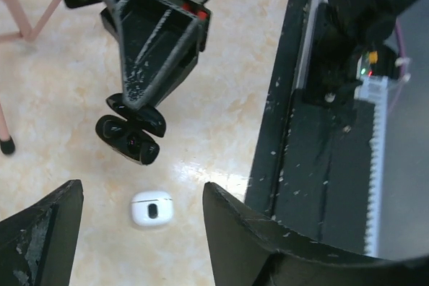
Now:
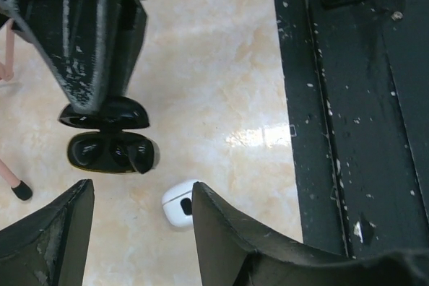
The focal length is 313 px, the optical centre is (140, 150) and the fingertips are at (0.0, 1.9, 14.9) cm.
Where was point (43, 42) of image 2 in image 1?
[126, 45]
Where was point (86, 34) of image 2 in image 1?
[155, 56]
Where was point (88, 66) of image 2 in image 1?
[147, 78]
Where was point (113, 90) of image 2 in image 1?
[152, 101]
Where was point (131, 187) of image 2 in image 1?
[108, 179]
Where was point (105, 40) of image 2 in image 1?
[167, 69]
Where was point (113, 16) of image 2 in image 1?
[179, 57]
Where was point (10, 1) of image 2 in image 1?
[119, 5]
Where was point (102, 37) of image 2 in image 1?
[166, 67]
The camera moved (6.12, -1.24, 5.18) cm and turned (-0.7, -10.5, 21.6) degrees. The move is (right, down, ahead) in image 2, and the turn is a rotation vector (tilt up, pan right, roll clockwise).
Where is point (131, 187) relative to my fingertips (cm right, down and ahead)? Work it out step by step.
Match in image 1: (108, 179)
Lens distortion: small
With the camera's turn undone = (108, 179) rotated by (0.7, 10.5, -21.6) degrees = (176, 174)
Parallax in x = 176 - 131 = 45 px
Pixels from centre = 176 - 140 = 36 px
Depth = (focal length * move right - pixels from centre * move ahead) / parallax = (313 * 6.12 - 36 * 5.18) / 45 = (1915.56 - 186.48) / 45 = 1729.08 / 45 = 38.4 cm
Right of the camera = (x - centre x) * depth / focal length = (131 - 140) * 38.4 / 313 = -1.1 cm
Down from the camera = (y - centre y) * depth / focal length = (187 - 150) * 38.4 / 313 = 4.5 cm
From the fingertips = (right, down, depth) - fingertips = (-1.1, 4.5, 38.4) - (0.0, 1.9, 14.9) = (-1.1, 2.6, 23.5) cm
If I closed now, would that point be between the fingertips? no
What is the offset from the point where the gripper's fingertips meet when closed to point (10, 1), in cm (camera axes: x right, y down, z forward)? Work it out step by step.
Match in image 1: (119, 5)
Lens distortion: small
With the camera's turn undone = (119, 5) rotated by (0.7, 10.5, -21.6) degrees = (123, 9)
Parallax in x = 123 - 10 = 113 px
Pixels from centre = 123 - 140 = -17 px
Depth = (focal length * move right - pixels from centre * move ahead) / parallax = (313 * 6.12 - (-17) * 5.18) / 113 = (1915.56 - (-88.06)) / 113 = 2003.62 / 113 = 17.7 cm
Right of the camera = (x - centre x) * depth / focal length = (10 - 140) * 17.7 / 313 = -7.4 cm
Down from the camera = (y - centre y) * depth / focal length = (1 - 150) * 17.7 / 313 = -8.4 cm
From the fingertips = (right, down, depth) - fingertips = (-7.4, -8.4, 17.7) - (0.0, 1.9, 14.9) = (-7.4, -10.3, 2.8) cm
If I closed now, would that point be between the fingertips? no
